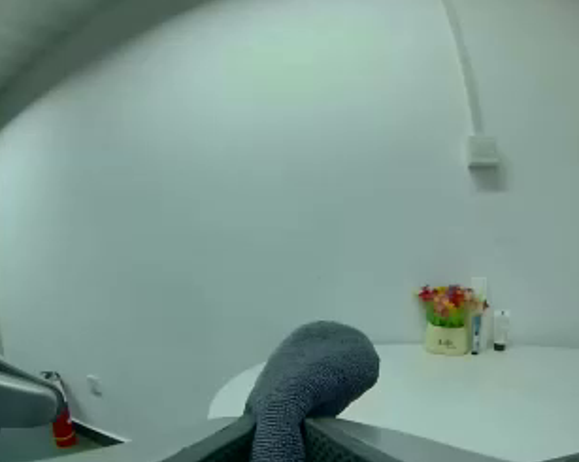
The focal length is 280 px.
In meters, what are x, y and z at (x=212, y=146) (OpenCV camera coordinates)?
(-0.288, -0.326, 1.061)

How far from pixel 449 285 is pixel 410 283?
0.390 feet

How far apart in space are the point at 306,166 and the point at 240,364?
0.744 meters

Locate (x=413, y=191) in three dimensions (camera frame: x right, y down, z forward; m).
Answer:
(0.376, -0.127, 0.839)

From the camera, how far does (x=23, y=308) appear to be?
148.1 centimetres

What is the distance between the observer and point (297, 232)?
94.2 cm

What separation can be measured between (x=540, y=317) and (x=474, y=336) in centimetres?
26.3

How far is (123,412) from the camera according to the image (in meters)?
1.147

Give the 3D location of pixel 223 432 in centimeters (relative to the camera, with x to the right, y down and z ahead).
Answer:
(-2.2, 6.6, 7.8)

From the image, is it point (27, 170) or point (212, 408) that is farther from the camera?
point (27, 170)

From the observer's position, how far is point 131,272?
3.788 feet

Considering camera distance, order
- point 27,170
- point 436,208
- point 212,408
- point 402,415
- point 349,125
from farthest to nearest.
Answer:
point 27,170 → point 349,125 → point 436,208 → point 212,408 → point 402,415

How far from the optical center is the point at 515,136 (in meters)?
0.752

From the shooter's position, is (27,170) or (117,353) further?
(27,170)

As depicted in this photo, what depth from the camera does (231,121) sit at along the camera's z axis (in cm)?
104.4

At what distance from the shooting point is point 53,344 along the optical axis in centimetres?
134.6

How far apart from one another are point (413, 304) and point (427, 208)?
29.4 cm

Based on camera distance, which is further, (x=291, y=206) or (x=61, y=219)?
(x=61, y=219)

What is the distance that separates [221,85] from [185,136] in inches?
9.56

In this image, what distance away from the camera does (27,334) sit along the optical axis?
146.0 cm

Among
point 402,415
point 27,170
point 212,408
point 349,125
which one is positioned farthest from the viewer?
point 27,170

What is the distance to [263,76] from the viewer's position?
1.018 metres

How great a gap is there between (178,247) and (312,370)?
1076 mm
